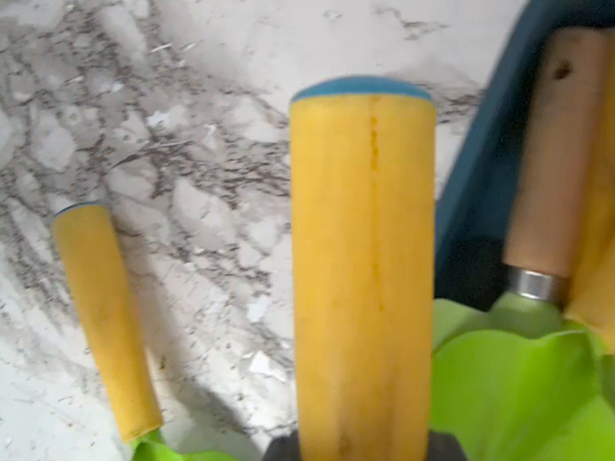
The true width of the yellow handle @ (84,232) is 23 millimeters.
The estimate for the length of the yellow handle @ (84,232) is 98 millimeters.
